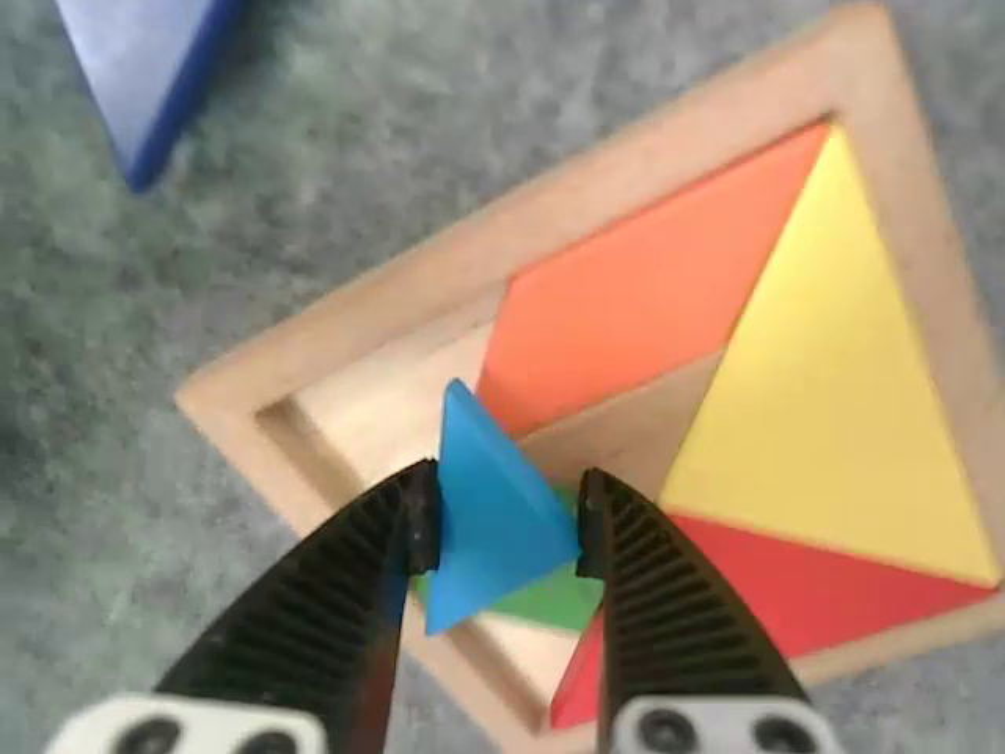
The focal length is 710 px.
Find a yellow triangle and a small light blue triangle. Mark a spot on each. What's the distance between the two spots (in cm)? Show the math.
Yellow triangle: at (833, 424), depth ≈ 12.4 cm
Small light blue triangle: at (487, 511), depth ≈ 11.6 cm
Offset in the image plane ≈ 6.1 cm
Depth offset = 12.4 - 11.6 = 0.8 cm
Total distance = √(offset in the image plane² + depth offset²) = √(6.1² + 0.8²) = 6.2 cm
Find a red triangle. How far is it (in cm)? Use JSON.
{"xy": [785, 589], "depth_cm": 14.0}
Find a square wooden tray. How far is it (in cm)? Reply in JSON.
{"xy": [471, 267], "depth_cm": 11.4}
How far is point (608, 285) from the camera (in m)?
0.115
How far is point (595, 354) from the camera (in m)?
0.121
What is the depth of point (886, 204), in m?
0.107
